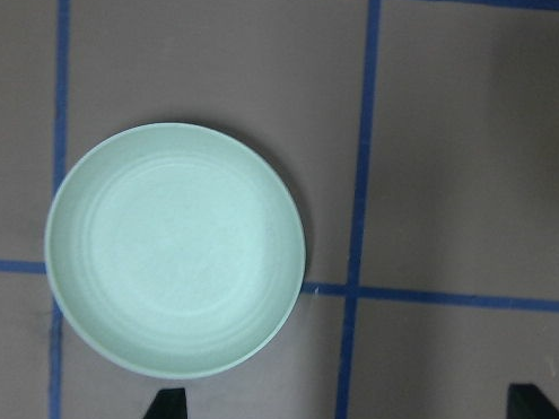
Estimate the distance from the fingertips to the green plate at <176, 247>.
A) 11.2 cm
B) 19.2 cm
C) 33.0 cm
D) 56.7 cm
-> C
